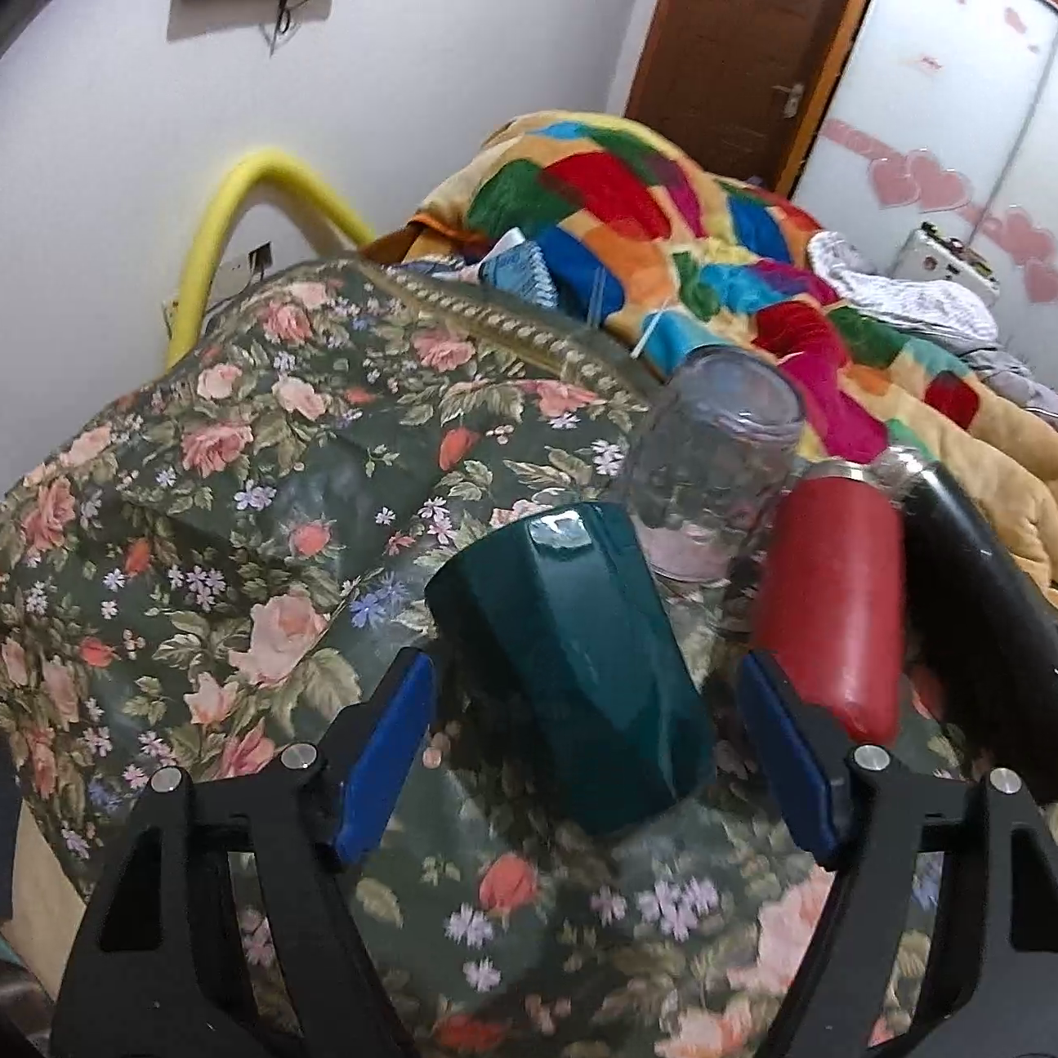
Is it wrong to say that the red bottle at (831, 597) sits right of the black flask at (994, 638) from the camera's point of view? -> yes
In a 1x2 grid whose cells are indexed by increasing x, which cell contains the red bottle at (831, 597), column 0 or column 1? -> column 1
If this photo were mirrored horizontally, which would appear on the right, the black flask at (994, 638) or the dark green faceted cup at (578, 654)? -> the dark green faceted cup
